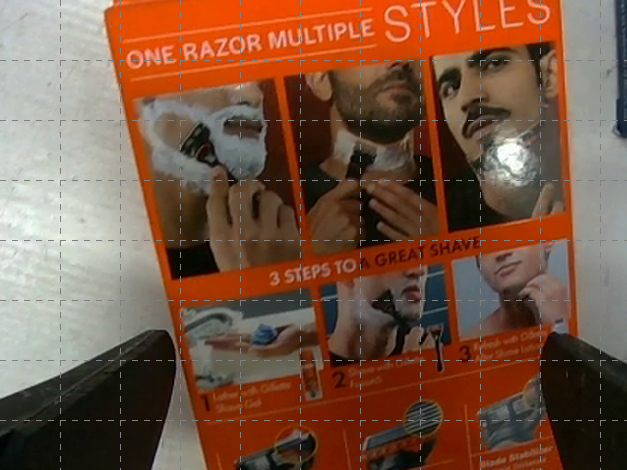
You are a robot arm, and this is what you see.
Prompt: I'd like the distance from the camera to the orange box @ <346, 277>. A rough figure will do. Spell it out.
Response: fourteen centimetres

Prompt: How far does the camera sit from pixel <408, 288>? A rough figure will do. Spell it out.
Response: fourteen centimetres

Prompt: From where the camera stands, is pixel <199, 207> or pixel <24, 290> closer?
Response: pixel <199, 207>

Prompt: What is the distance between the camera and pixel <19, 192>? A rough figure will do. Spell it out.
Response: sixteen centimetres

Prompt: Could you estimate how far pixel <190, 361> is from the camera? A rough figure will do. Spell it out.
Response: fourteen centimetres

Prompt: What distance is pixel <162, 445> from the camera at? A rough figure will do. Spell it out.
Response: seventeen centimetres

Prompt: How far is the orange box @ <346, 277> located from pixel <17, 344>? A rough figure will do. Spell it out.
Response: nine centimetres

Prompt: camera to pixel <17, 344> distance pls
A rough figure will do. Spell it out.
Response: seventeen centimetres

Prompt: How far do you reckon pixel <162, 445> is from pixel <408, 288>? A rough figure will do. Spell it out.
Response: nine centimetres

